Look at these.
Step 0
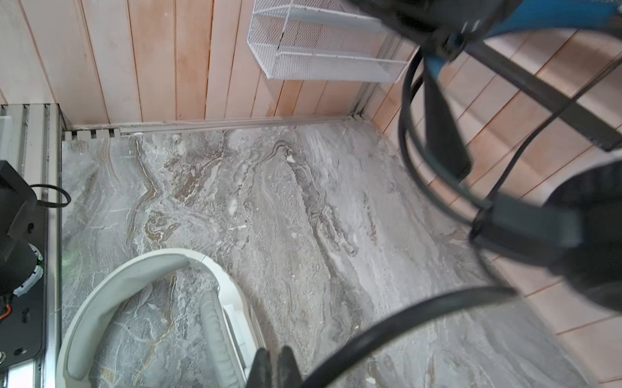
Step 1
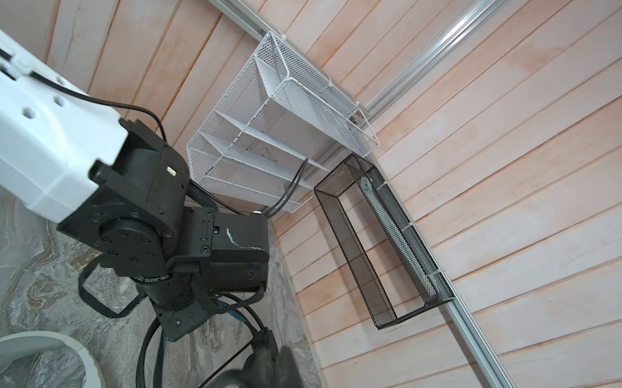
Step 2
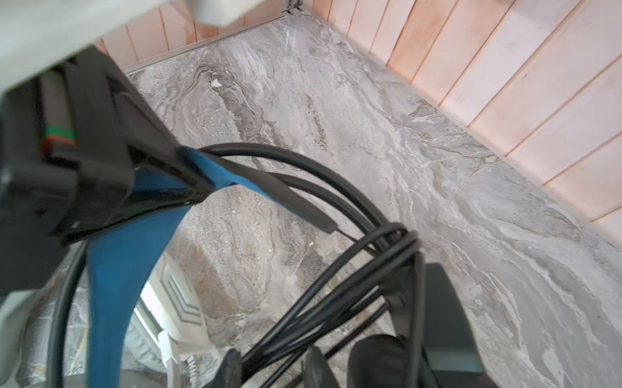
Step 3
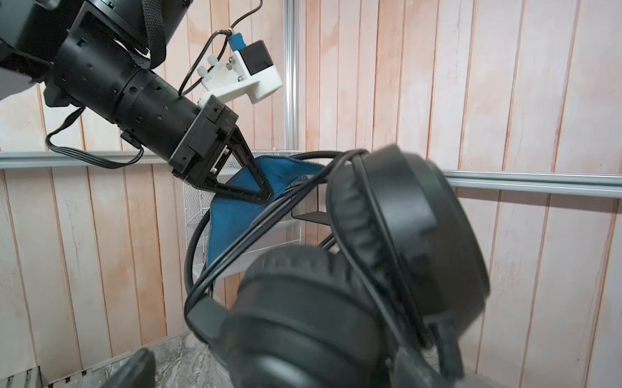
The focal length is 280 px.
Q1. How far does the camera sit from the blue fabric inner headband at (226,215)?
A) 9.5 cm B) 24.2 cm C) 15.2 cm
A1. B) 24.2 cm

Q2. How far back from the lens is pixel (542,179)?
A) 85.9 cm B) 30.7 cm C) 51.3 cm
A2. C) 51.3 cm

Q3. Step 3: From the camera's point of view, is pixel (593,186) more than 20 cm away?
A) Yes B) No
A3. A) Yes

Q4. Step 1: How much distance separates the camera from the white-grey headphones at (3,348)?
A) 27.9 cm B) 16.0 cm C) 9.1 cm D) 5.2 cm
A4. A) 27.9 cm

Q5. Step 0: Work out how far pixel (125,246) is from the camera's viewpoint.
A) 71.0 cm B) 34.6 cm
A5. B) 34.6 cm

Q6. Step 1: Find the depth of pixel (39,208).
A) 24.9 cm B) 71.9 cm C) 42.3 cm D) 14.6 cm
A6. D) 14.6 cm

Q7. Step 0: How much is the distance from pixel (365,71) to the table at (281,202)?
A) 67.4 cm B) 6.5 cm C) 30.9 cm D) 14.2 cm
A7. C) 30.9 cm

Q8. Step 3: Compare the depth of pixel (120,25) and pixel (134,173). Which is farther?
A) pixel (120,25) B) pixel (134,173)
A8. B) pixel (134,173)

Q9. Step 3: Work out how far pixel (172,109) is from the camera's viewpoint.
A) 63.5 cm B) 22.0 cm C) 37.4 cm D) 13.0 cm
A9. B) 22.0 cm

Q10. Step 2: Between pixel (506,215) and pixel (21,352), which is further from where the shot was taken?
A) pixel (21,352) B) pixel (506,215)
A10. B) pixel (506,215)

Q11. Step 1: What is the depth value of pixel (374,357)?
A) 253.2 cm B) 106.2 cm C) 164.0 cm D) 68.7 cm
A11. D) 68.7 cm

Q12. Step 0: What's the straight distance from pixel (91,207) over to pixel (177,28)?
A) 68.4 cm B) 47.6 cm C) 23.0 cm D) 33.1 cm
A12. D) 33.1 cm

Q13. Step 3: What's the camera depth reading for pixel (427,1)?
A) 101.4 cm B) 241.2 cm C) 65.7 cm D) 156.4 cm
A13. C) 65.7 cm

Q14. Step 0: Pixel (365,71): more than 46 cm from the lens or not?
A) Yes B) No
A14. A) Yes

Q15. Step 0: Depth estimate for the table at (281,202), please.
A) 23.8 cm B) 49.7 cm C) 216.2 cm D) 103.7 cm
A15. B) 49.7 cm

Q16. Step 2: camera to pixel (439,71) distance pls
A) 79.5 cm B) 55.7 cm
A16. B) 55.7 cm

